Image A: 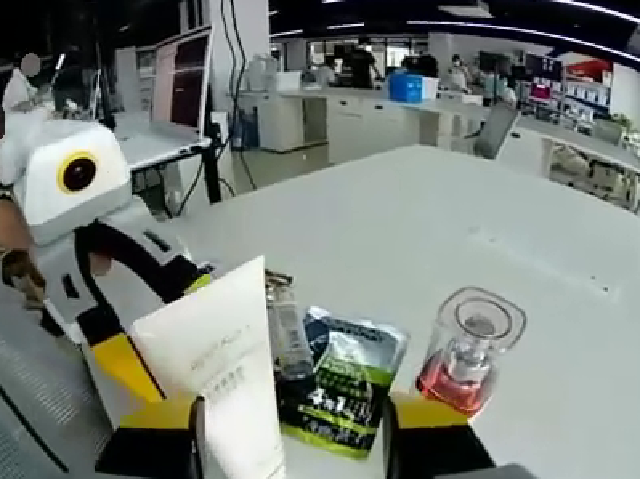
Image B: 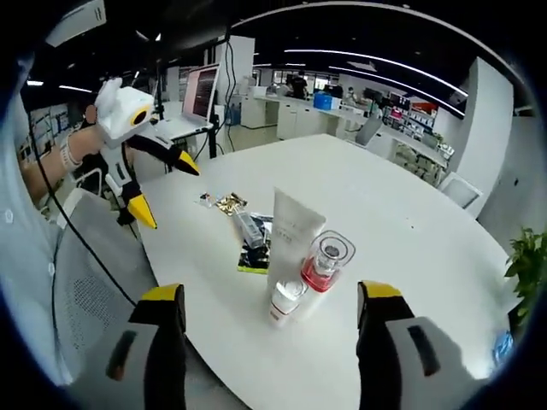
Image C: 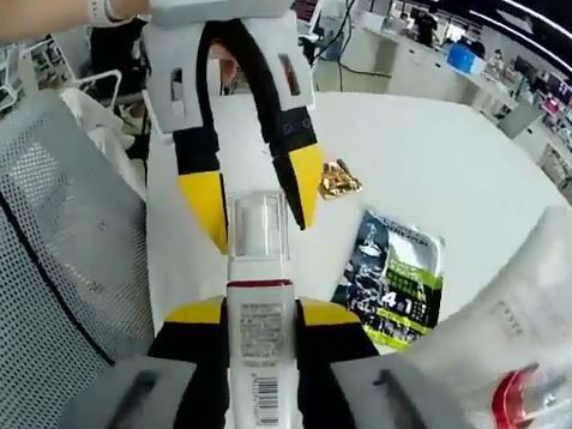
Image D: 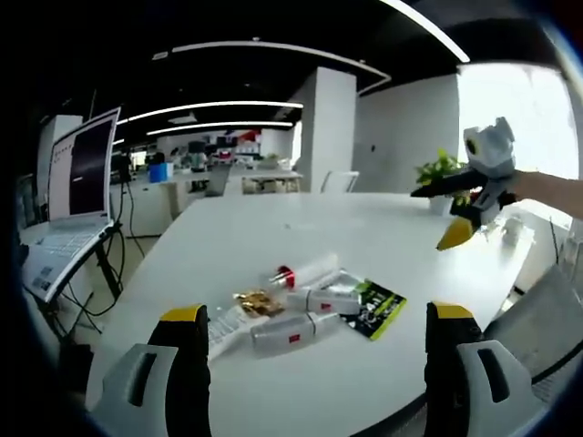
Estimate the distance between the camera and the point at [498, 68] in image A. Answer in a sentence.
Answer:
I'd estimate 4.41 m.
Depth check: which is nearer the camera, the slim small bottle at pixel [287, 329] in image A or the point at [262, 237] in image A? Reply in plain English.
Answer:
Looks like the slim small bottle at pixel [287, 329] in image A.
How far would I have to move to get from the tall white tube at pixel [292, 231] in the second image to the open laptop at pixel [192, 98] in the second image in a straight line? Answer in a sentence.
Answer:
My estimate is 0.76 m.
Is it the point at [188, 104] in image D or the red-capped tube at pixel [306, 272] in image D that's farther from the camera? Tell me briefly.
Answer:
the point at [188, 104] in image D
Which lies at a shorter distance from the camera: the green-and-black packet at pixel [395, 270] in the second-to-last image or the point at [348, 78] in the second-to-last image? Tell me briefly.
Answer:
The green-and-black packet at pixel [395, 270] in the second-to-last image.
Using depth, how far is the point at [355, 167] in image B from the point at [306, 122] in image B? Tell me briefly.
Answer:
roughly 2.25 m
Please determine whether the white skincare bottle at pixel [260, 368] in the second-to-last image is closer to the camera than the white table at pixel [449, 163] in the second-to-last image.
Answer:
Yes.
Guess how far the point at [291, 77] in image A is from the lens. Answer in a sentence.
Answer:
The point at [291, 77] in image A sits about 3.60 m away.
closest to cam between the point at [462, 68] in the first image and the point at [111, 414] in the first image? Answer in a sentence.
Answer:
It looks like the point at [111, 414] in the first image is nearer.
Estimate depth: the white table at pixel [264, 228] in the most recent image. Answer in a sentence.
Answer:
I'd say 0.62 m.
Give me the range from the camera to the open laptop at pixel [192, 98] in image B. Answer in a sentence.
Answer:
That's 0.64 m.
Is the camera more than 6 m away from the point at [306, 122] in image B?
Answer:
No.
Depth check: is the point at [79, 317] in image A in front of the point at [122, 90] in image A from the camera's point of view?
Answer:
Yes.
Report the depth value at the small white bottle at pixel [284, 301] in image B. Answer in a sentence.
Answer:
I'd estimate 0.17 m.
